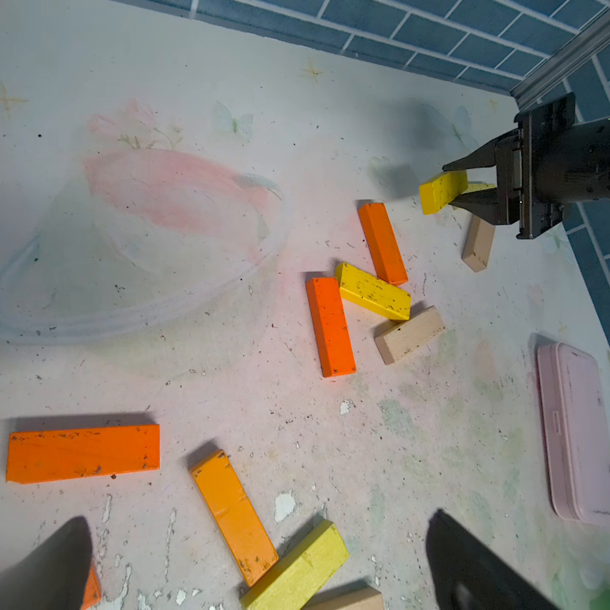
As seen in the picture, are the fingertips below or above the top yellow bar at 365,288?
Below.
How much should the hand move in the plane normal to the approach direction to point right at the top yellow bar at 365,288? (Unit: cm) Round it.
11 right, then 4 down
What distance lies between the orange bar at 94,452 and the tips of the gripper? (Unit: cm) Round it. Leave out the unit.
17
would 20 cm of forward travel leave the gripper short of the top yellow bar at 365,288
Yes.
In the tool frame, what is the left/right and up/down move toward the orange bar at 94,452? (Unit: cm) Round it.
11 left, then 8 down
